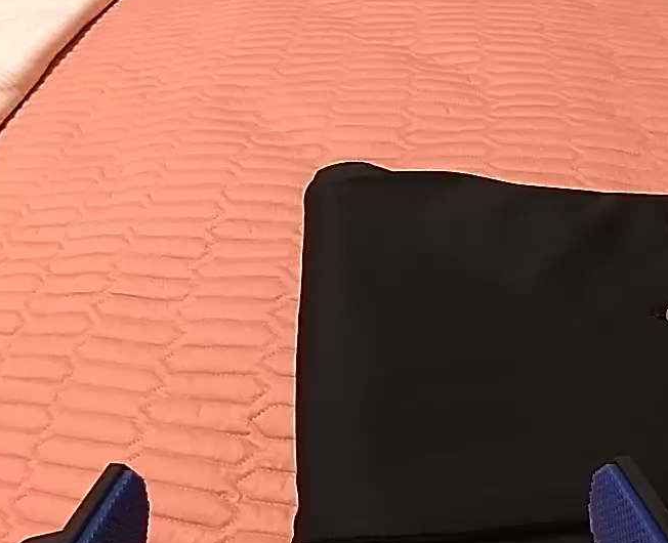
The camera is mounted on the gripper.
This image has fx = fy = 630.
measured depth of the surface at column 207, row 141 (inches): 20.6
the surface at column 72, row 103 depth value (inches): 24.3
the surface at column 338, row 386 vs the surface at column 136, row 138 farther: surface at column 136, row 138
